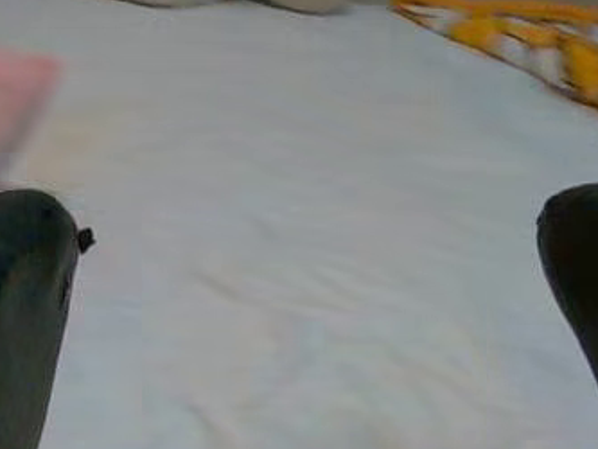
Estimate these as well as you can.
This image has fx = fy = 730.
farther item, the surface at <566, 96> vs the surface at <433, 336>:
the surface at <566, 96>
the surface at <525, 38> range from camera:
1134 mm
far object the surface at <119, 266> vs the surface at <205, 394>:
the surface at <119, 266>
